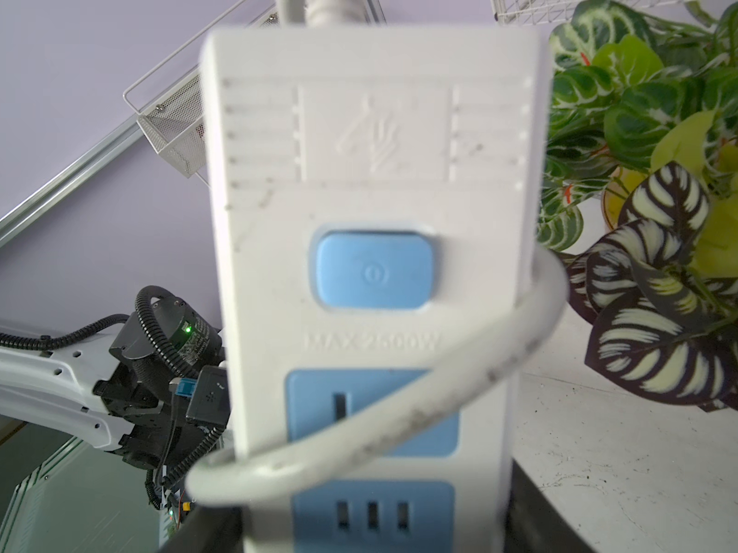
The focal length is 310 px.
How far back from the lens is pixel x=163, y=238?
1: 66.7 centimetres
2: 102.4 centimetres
1: 66.7 centimetres
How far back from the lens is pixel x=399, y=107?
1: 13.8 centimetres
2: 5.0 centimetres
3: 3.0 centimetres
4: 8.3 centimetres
2: 5.0 centimetres
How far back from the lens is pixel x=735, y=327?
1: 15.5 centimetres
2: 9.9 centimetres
1: 15.5 centimetres
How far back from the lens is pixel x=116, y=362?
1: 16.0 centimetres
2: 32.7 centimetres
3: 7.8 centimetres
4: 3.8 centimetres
2: 32.7 centimetres
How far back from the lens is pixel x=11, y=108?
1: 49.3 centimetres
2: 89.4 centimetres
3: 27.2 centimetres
1: 49.3 centimetres
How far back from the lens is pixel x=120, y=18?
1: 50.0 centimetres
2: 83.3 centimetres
1: 50.0 centimetres
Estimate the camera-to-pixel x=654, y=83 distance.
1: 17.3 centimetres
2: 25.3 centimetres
1: 17.3 centimetres
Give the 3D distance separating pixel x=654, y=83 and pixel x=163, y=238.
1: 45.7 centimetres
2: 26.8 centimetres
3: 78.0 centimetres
3: 78.0 centimetres
